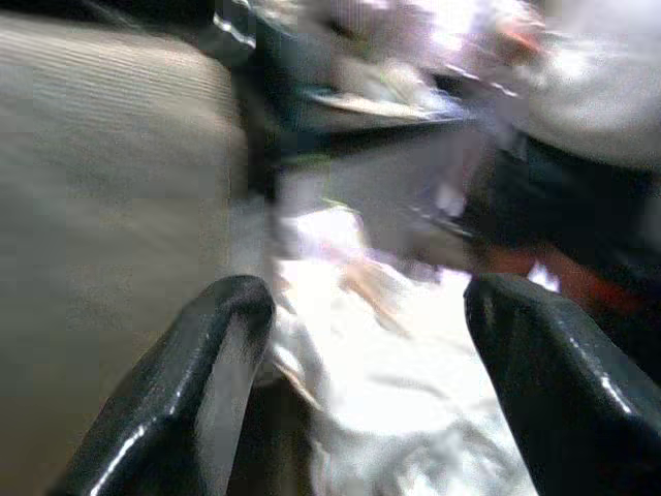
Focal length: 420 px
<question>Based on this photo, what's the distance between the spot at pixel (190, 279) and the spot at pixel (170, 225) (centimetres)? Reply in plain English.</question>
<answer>The Euclidean distance from the spot at pixel (190, 279) to the spot at pixel (170, 225) measures 2.6 cm.</answer>
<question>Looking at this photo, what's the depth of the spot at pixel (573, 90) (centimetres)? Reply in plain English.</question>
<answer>The estimated depth of the spot at pixel (573, 90) from the camera is 88.8 cm.</answer>
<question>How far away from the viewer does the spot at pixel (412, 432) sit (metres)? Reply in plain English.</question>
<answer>In camera coordinates, the spot at pixel (412, 432) has a depth of 0.283 m.</answer>
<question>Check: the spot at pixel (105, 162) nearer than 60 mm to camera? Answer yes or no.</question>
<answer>no</answer>
